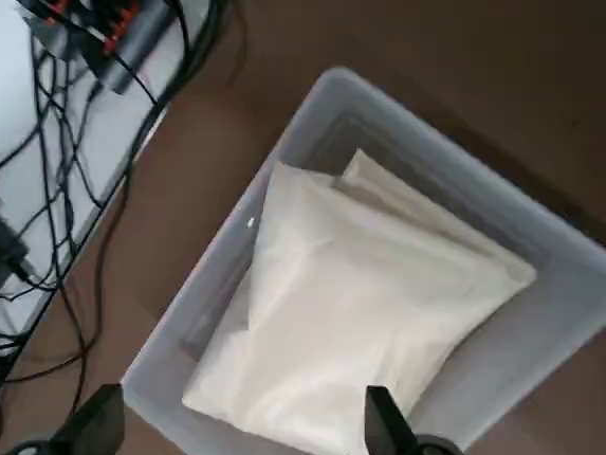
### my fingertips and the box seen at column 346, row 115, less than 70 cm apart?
yes

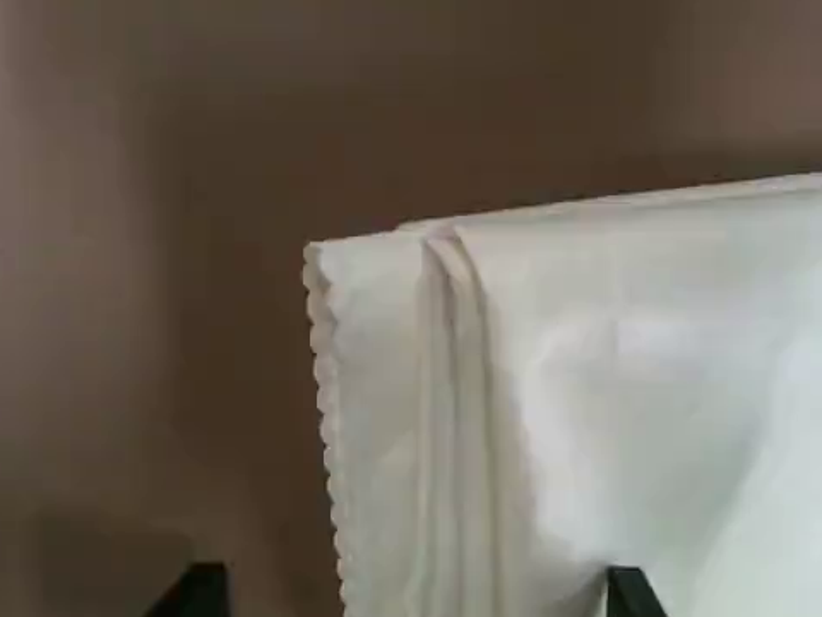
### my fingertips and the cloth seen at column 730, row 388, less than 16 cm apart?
yes

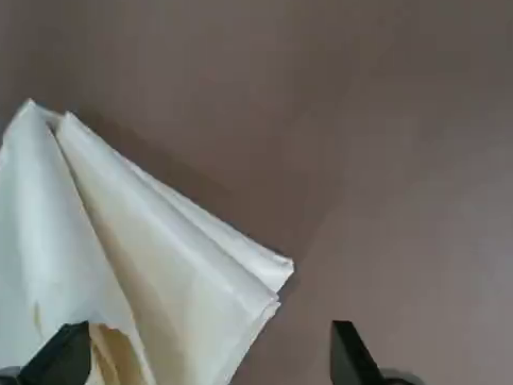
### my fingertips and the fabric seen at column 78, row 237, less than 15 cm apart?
yes

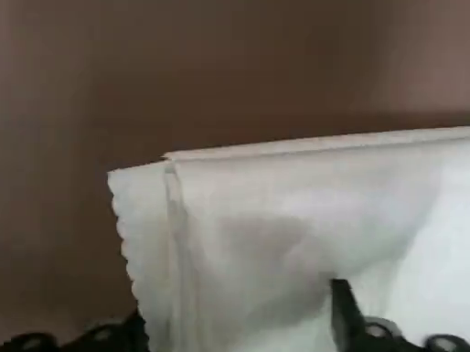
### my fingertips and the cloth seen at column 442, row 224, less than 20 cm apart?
yes

